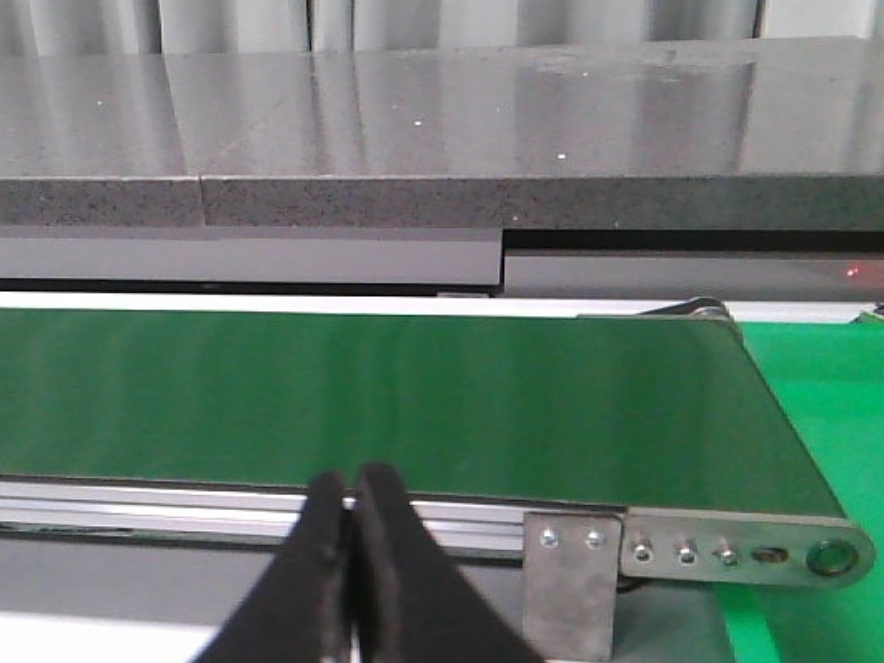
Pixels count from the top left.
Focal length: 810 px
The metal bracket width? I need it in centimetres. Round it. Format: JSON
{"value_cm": 3}
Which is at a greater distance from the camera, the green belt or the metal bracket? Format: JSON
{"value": "green belt"}
